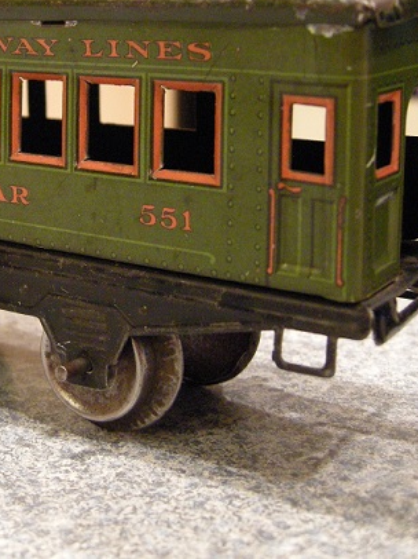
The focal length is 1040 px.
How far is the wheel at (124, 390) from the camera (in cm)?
18.5
